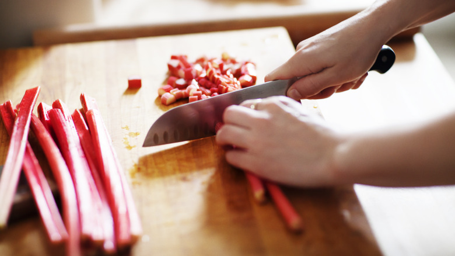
- How wide should I open the fingers to get around the chef knife at pixel x=216, y=106?
[A] 0.08 metres [B] 0.04 metres [C] 0.13 metres [D] 0.24 metres
- [B] 0.04 metres
- Quick one: is the cut rhubarb stalk on board at pixel x=120, y=172 under 0.03 metres wide?
[A] Yes [B] No
- [A] Yes
- How long is the pile of chopped rhubarb at pixel x=205, y=77 please?
[A] 0.07 metres [B] 0.12 metres [C] 0.04 metres [D] 0.02 metres
- [B] 0.12 metres
- Which is nearer in depth, the cut rhubarb stalk on board at pixel x=120, y=172 or the pile of chopped rhubarb at pixel x=205, y=77?
[A] the cut rhubarb stalk on board [B] the pile of chopped rhubarb
- [A] the cut rhubarb stalk on board
- What is the distance between the camera and the chef knife at pixel x=216, y=106?
[A] 1.02 metres [B] 0.64 metres
- [B] 0.64 metres
- How long is the chef knife at pixel x=216, y=106 please?
[A] 0.28 metres [B] 0.47 metres [C] 0.17 metres [D] 0.10 metres
- [A] 0.28 metres
